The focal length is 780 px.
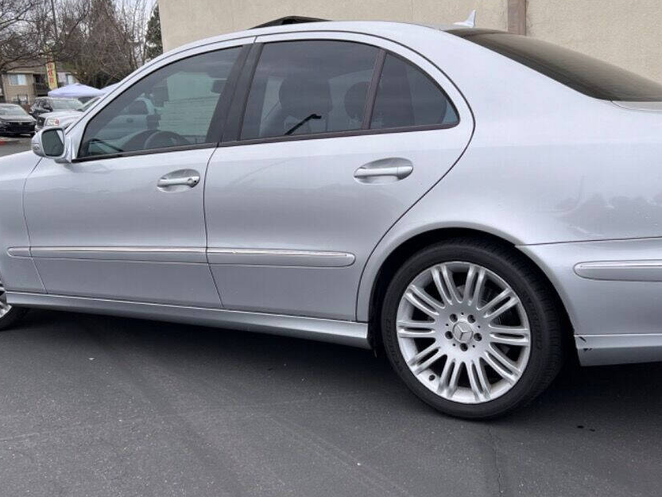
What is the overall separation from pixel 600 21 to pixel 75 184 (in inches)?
249

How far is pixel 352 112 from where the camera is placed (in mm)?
3312

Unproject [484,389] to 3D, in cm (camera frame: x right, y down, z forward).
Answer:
(62, 57, 307)

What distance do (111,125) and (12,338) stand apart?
152 cm

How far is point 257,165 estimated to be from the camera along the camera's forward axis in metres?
3.46

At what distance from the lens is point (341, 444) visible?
120 inches

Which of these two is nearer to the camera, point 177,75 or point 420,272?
point 420,272

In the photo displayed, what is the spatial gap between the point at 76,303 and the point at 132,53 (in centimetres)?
2904

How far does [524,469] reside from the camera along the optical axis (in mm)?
2776

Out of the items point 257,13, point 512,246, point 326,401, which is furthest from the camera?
point 257,13

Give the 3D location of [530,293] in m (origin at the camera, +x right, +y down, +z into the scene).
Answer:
(0.74, 0.17, 2.85)

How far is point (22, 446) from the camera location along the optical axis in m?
3.19

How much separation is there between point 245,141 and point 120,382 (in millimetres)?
1352

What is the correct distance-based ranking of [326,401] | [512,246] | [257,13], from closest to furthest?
[512,246] → [326,401] → [257,13]

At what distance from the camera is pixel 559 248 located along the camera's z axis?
276 centimetres

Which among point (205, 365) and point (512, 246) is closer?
point (512, 246)

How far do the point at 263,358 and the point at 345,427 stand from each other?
1.00 m

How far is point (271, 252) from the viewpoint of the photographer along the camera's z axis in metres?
3.45

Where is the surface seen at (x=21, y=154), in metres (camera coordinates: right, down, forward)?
(-1.74, -0.53, 4.55)

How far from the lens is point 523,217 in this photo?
2819mm

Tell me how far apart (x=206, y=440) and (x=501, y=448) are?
1.18 metres

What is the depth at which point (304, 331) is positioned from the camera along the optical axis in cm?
349
